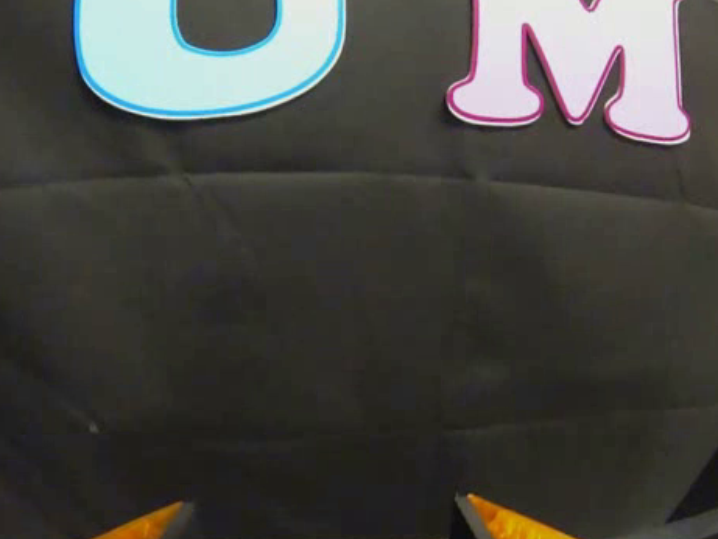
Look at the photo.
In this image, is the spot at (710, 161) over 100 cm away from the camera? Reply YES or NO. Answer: NO.
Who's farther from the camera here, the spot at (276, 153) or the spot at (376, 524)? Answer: The spot at (376, 524) is farther.
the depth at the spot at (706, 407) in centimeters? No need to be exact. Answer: 73 cm or so.
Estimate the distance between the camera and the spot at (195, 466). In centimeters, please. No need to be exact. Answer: Around 61 cm.
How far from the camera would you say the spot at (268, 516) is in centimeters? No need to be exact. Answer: Somewhere near 66 cm.
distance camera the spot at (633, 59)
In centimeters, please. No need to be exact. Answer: Depth: 53 cm.
